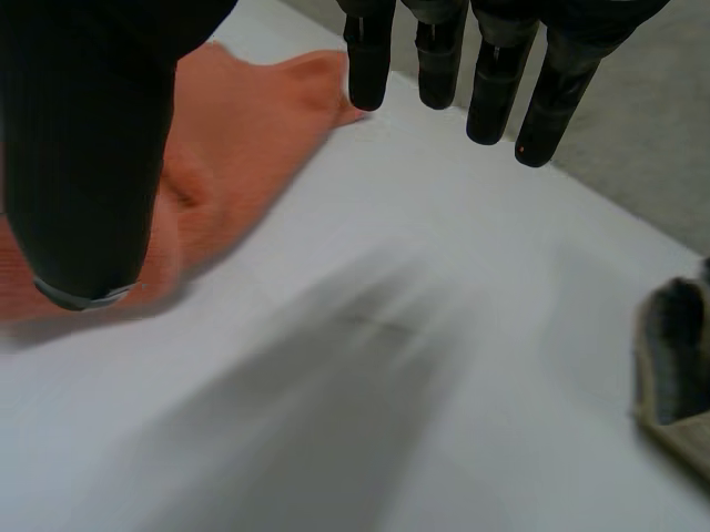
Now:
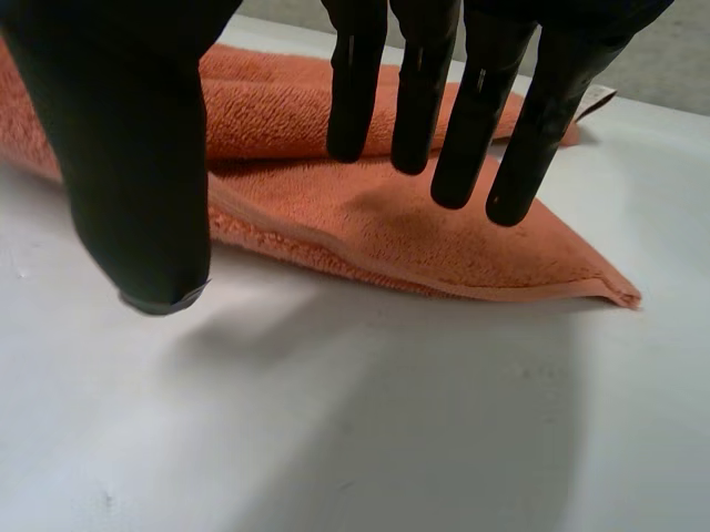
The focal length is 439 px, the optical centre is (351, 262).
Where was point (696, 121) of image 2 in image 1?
[633, 229]
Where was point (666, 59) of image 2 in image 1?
[627, 168]
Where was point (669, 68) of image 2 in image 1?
[627, 176]
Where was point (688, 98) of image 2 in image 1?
[635, 204]
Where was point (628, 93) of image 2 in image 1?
[591, 185]
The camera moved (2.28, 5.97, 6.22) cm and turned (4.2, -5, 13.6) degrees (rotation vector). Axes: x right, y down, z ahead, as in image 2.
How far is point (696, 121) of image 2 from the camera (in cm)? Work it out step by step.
Match in image 1: (633, 229)
Lens distortion: small
Corrected for the turn = (633, 229) rotated by (-4.2, 5, -13.6) degrees = (674, 186)
Parallax in y = 186 - 121 = 65 px
Pixels from centre = 186 - 262 = -76 px
Depth = (focal length * move down - pixels from centre * move ahead) / parallax = (439 * 5.97 - (-76) * 6.22) / 65 = (2620.83 - (-472.72)) / 65 = 3093.55 / 65 = 47.6 cm
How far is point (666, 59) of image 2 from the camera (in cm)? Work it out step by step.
Match in image 1: (627, 168)
Lens distortion: small
Corrected for the turn = (627, 168) rotated by (-4.2, 5, -13.6) degrees = (649, 127)
Parallax in y = 127 - 59 = 68 px
Pixels from centre = 127 - 262 = -135 px
Depth = (focal length * move down - pixels from centre * move ahead) / parallax = (439 * 5.97 - (-135) * 6.22) / 68 = (2620.83 - (-839.7)) / 68 = 3460.53 / 68 = 50.9 cm
